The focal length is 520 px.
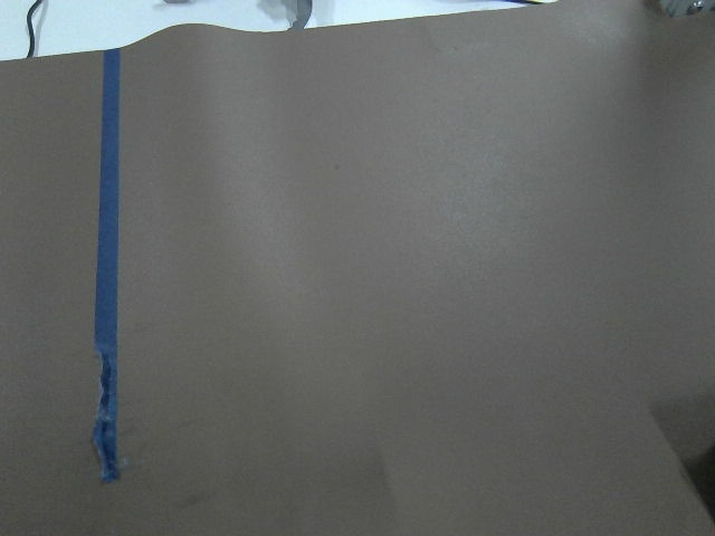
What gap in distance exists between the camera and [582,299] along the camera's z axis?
0.254 metres

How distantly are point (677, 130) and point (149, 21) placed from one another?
1.511 feet

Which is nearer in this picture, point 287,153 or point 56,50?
point 287,153

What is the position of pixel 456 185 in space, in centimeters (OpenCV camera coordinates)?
(5.4, -4.7, 28.5)

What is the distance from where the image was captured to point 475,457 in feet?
0.712

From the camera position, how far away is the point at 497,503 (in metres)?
0.209

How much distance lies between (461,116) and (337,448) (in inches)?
7.97

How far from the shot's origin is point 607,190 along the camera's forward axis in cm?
28.7

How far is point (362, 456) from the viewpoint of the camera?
0.216 meters

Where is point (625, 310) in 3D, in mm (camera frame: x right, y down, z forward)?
(130, 19, 252)

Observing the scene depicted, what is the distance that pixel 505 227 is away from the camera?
10.75 inches

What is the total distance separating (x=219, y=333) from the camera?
0.784 feet

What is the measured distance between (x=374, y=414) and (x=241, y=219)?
0.120 meters

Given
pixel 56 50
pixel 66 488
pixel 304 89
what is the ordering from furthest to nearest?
1. pixel 56 50
2. pixel 304 89
3. pixel 66 488

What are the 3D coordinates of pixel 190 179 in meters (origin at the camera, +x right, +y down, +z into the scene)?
(-0.090, -0.049, 0.279)

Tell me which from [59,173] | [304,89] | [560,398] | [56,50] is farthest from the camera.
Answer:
[56,50]

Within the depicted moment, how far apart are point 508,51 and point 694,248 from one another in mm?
167

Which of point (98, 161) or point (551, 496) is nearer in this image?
point (551, 496)

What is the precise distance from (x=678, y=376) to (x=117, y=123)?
1.045 ft

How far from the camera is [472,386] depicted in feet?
0.759

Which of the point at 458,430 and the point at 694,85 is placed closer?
the point at 458,430

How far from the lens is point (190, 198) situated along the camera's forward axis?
0.897 ft

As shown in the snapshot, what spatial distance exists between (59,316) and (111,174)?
83 mm
